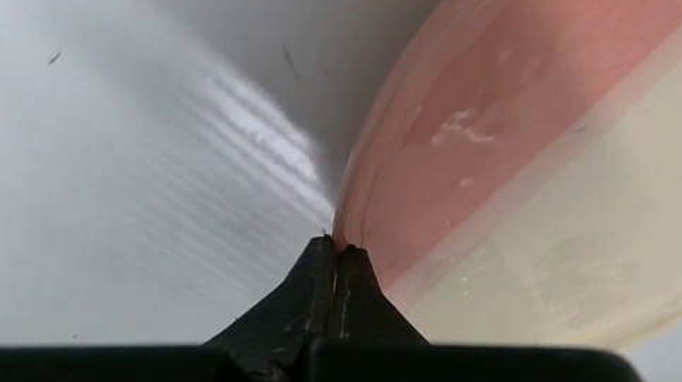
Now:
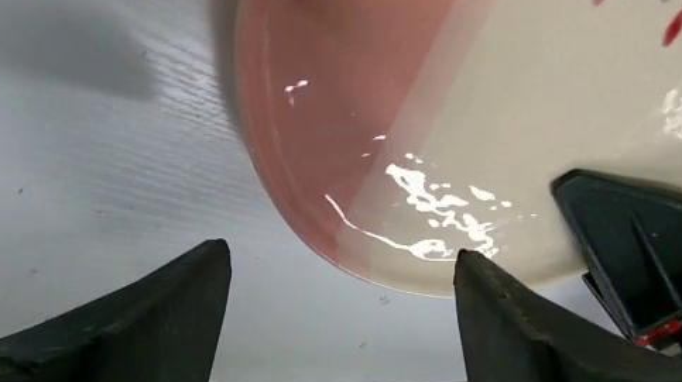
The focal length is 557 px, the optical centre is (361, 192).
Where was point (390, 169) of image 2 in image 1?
moved
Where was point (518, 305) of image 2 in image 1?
on the gripper
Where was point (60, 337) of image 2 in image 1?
on the gripper
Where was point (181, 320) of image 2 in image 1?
on the gripper
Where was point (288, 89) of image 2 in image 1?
moved
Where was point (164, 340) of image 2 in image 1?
on the gripper
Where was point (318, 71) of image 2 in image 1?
moved
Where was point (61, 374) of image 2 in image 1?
on the gripper
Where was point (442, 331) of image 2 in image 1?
out of view
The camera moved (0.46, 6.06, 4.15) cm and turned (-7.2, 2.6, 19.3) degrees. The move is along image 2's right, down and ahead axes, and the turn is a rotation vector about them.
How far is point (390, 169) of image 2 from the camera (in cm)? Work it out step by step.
In image 1: it moved, so can't triangulate
Depth by eye ≈ 20.5 cm
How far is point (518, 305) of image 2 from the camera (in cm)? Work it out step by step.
In image 1: it moves with the camera, so can't triangulate
Depth by eye ≈ 9.8 cm
